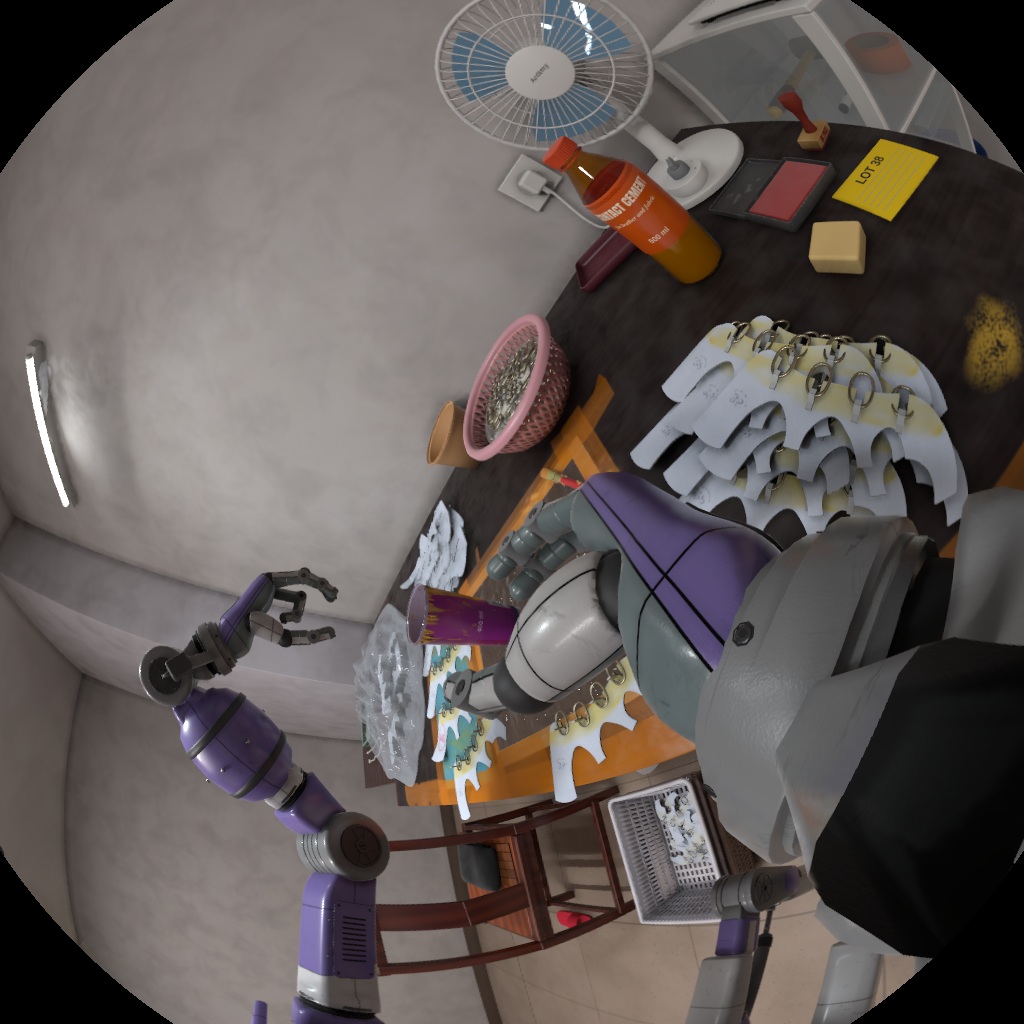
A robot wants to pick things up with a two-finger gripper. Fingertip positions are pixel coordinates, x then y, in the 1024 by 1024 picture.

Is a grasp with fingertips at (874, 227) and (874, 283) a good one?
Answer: No

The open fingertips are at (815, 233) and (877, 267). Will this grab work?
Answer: Yes

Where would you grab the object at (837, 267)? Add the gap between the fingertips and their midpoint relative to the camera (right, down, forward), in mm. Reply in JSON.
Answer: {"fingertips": [[803, 250], [883, 250]], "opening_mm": 83, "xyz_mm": [281, -223, 166]}

